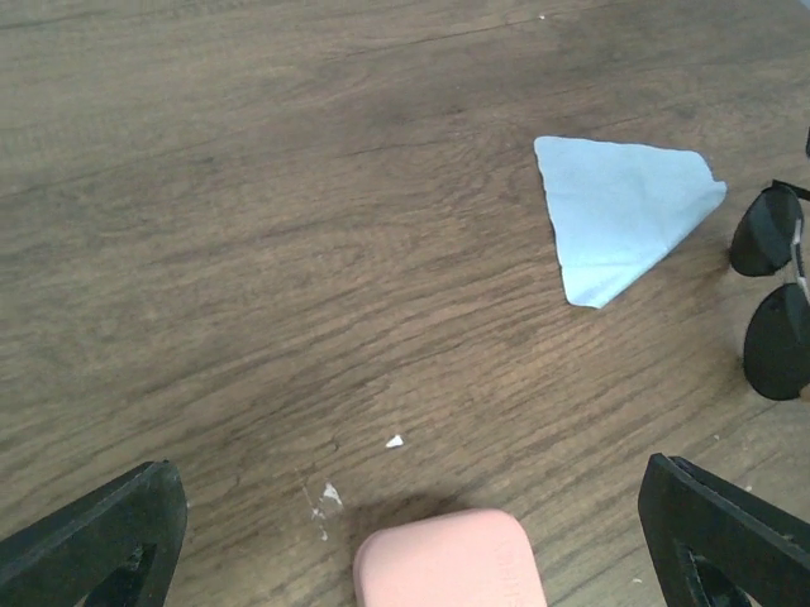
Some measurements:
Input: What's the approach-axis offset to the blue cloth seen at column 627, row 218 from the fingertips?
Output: 9.7 inches.
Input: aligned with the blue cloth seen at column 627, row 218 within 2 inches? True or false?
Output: False.
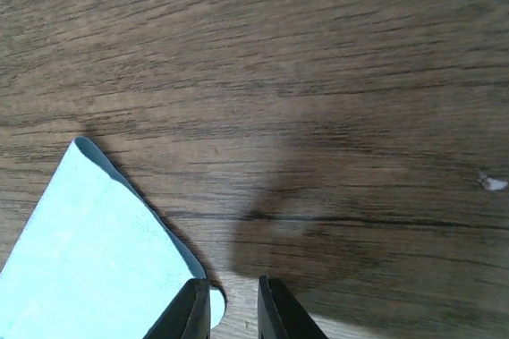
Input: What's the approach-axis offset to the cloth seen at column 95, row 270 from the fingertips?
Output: 1.1 inches.
